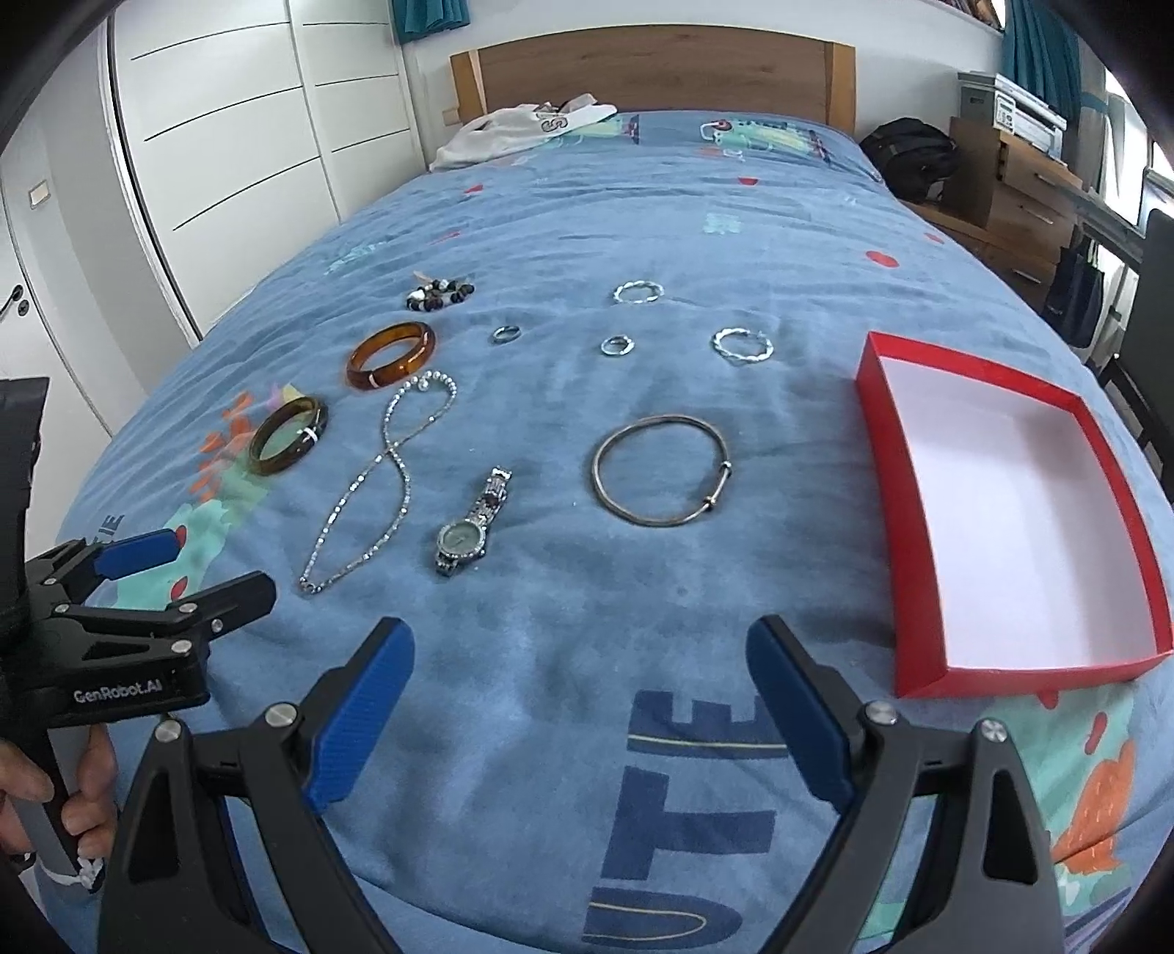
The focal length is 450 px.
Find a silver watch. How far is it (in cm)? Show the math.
Position in the image: (462, 541)
Edges: (437, 571), (506, 491)
Size in the image = sqrt((506 - 437)^2 + (571 - 491)^2) = 106 px
Actual size: about 5.2 cm
Depth = focal length * actual size / size in the image = 450 * 5.2 / 106 = 22.1 cm
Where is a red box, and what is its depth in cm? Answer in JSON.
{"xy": [963, 442], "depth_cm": 20.3}
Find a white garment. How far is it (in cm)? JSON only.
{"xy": [507, 130], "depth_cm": 107.3}
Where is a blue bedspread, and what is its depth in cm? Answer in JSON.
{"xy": [580, 776], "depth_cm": 13.7}
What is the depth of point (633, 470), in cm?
21.8
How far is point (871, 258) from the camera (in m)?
0.385
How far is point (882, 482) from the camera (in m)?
0.187
